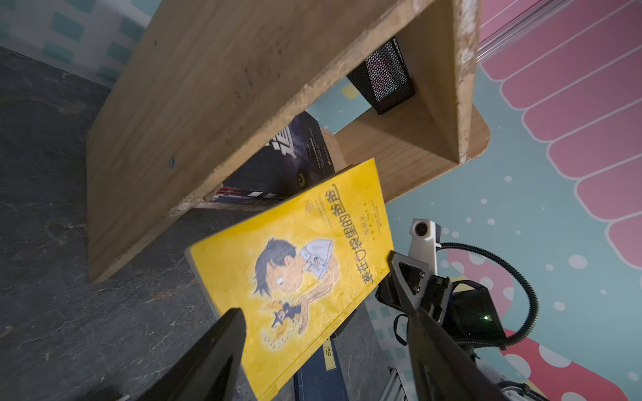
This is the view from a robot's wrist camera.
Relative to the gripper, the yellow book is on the left.
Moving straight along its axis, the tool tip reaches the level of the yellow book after 8.9 centimeters.
